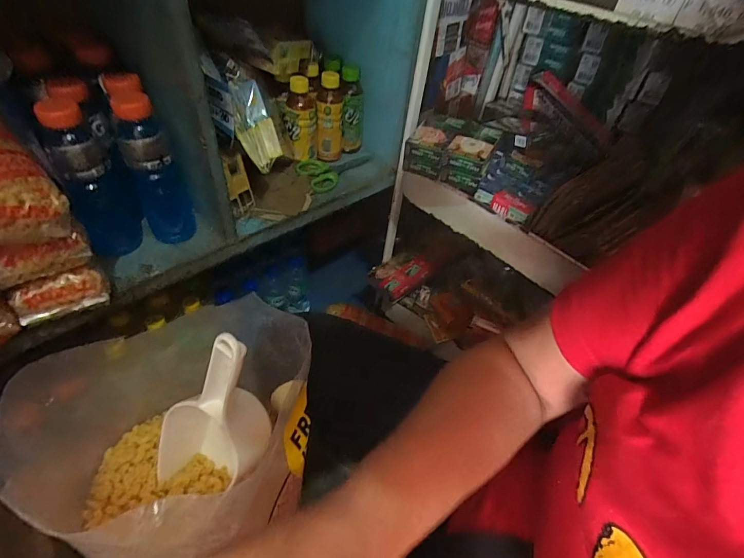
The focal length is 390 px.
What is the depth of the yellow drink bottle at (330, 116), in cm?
68.2
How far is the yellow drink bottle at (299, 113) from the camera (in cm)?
65.4
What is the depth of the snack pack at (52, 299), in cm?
42.3
